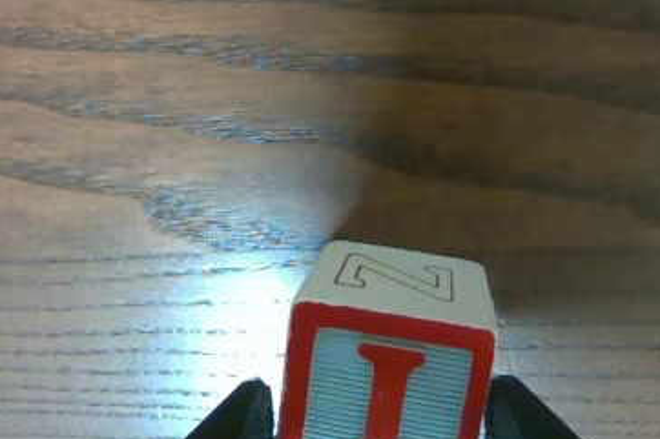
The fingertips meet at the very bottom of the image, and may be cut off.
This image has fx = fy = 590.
To face the block located at (391,325) head-on, the hand should translate 0.003 m right and 0.021 m up.
